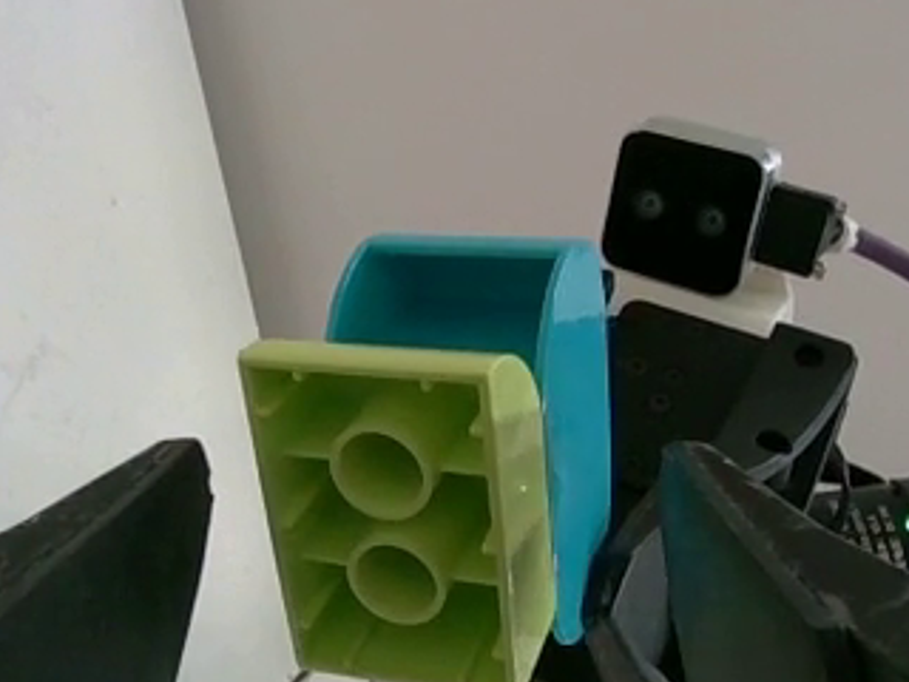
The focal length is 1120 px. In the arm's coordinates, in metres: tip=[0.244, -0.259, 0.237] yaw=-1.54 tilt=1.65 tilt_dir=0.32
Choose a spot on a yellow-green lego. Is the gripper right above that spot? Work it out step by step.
Yellow-green lego: at (401, 456)
Spot straight below the gripper: (448, 463)
Gap right in the image ~ -0.008 m
Gap up in the image ~ -0.007 m
Image right, in the arm's axes = (cos(yaw), sin(yaw)) = (cos(-1.54), sin(-1.54)) = (0.031, -1.000)
Image up, in the arm's axes = (-sin(yaw), cos(yaw)) = (1.000, 0.031)
Move = gap right * image right + gap up * image up = -0.008 * (0.031, -1.000) + (-0.007) * (1.000, 0.031) = (-0.007, 0.008) m
Target = tip + move = (0.244, -0.259) + (-0.007, 0.008) = (0.237, -0.251) m
Length of the move = sqrt((-0.007)**2 + 0.008**2) = 0.011 m
Lined up (within 0.02 m)? 0.011 < 0.02, so yes
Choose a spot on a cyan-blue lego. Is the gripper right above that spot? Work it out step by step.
Cyan-blue lego: at (507, 296)
Spot straight below the gripper: (448, 463)
Gap right in the image ~ -0.010 m, ignoring height (the point only appears right of the landing spot because of the viewpoint)
Gap up in the image ~ 0.022 m
Image right, in the arm's axes = (cos(yaw), sin(yaw)) = (cos(-1.54), sin(-1.54)) = (0.031, -1.000)
Image up, in the arm's axes = (-sin(yaw), cos(yaw)) = (1.000, 0.031)
Move = gap right * image right + gap up * image up = -0.010 * (0.031, -1.000) + 0.022 * (1.000, 0.031) = (0.022, 0.011) m
Target = tip + move = (0.244, -0.259) + (0.022, 0.011) = (0.266, -0.248) m
Length of the move = sqrt(0.022**2 + 0.011**2) = 0.025 m
Lined up (within 0.02 m)? 0.025 >= 0.02, so no
